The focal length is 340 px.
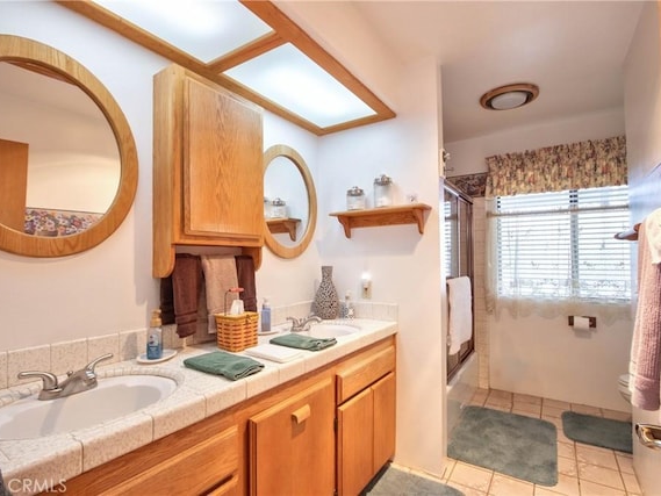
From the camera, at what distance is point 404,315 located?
2.17m

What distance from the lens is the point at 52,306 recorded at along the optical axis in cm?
118

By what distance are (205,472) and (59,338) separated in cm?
70

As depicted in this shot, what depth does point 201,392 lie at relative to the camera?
1.04 metres

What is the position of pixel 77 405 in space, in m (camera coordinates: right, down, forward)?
(-0.81, 0.51, 1.08)

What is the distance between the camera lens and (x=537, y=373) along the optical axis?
311cm

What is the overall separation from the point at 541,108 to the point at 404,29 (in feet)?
5.30

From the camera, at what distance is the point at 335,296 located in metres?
2.30

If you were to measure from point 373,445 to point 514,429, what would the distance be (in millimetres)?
1320

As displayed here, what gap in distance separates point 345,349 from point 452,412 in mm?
1308

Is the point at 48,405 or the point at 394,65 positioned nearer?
the point at 48,405

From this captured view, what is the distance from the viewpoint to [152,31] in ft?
4.61

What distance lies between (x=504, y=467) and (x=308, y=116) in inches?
99.2

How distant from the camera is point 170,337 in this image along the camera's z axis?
1508 mm

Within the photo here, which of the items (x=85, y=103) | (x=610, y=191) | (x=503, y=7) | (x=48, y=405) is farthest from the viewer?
(x=610, y=191)

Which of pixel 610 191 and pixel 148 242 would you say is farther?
pixel 610 191

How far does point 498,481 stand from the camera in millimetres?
1960

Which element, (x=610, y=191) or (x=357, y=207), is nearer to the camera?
(x=357, y=207)

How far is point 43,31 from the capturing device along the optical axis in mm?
1161

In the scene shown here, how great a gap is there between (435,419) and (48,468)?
1.90 meters

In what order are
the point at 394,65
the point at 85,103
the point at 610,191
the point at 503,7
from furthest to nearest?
the point at 610,191, the point at 394,65, the point at 503,7, the point at 85,103

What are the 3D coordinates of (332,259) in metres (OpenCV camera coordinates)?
(0.02, 0.08, 2.46)

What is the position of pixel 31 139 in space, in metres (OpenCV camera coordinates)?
(-1.03, -0.37, 1.16)
